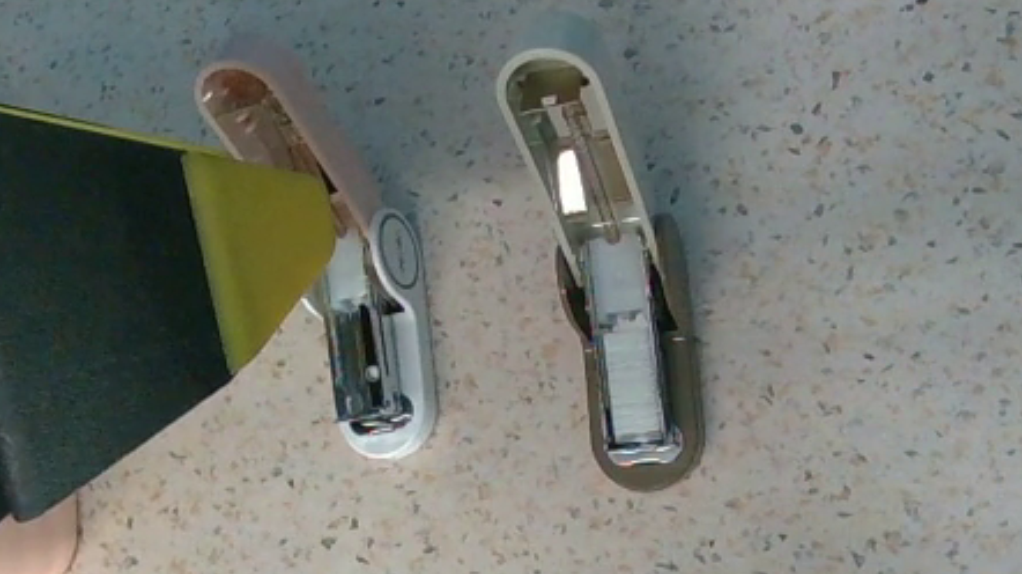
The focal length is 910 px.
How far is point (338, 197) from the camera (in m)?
0.235
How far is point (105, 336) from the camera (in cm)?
12.9
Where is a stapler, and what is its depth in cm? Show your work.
Position in the image: (262, 105)
Opposite edges: (250, 41), (425, 439)
Size in the image = √((425 - 250)² + (439 - 41)²) = 435 px
Real size ≈ 10.9 cm
Depth = focal length × real size / size in the image = 910 × 10.9 / 435 = 22.8 cm
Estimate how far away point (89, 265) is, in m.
0.126
